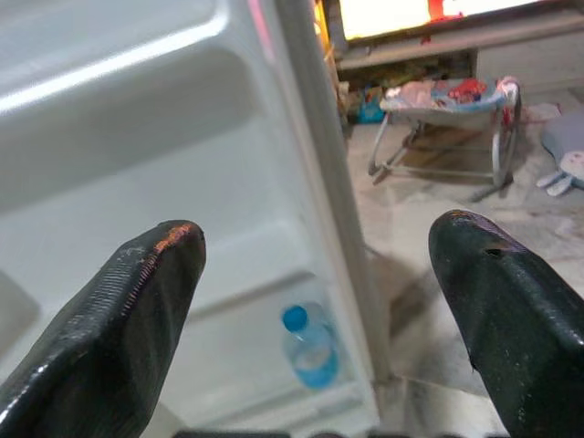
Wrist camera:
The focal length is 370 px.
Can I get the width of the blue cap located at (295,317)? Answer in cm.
2.8 cm
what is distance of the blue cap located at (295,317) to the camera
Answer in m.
0.413 m
